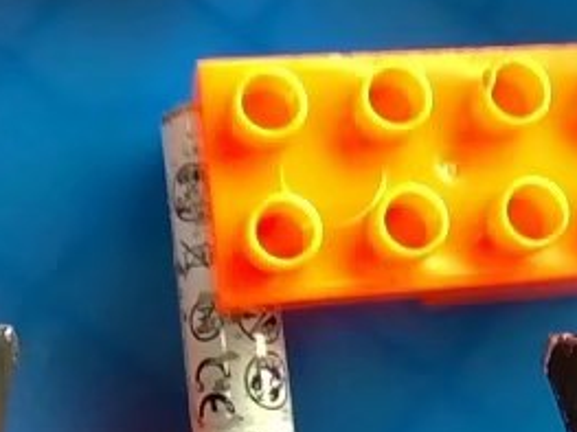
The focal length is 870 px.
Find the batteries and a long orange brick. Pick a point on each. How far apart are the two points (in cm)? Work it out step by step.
Batteries: at (229, 340), depth ≈ 10.4 cm
Long orange brick: at (439, 178), depth ≈ 10.0 cm
Difference across the image ≈ 3.1 cm
Depth difference = 10.4 - 10.0 = 0.4 cm
Total distance = √(difference across the image² + depth difference²) = √(3.1² + 0.4²) = 3.1 cm
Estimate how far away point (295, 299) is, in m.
0.097
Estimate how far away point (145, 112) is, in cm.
12.2
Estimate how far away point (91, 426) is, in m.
0.114
